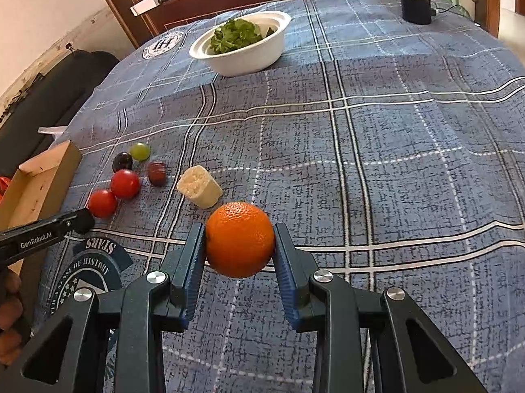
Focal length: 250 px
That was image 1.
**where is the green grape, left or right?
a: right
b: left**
b

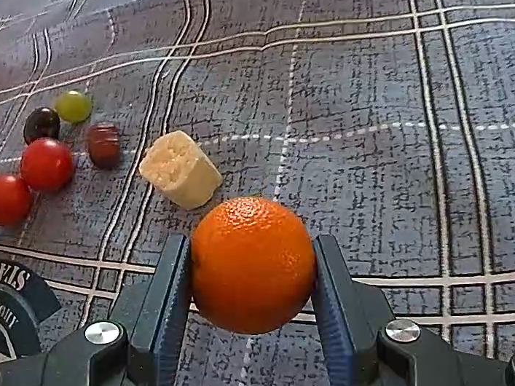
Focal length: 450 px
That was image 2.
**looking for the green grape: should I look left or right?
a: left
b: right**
a

